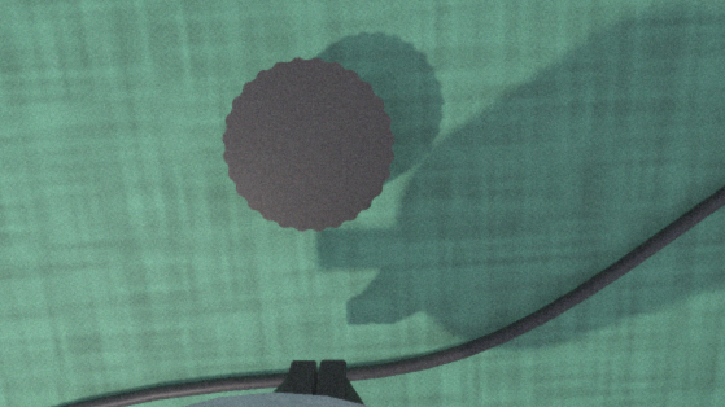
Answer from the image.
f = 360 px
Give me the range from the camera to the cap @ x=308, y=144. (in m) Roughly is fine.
0.11 m
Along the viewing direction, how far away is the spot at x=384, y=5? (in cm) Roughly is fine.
13 cm
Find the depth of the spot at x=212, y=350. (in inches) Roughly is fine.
6 in
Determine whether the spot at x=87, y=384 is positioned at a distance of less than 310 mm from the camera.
yes
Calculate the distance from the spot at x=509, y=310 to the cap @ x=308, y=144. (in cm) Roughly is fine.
11 cm
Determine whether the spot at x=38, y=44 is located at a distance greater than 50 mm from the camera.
yes
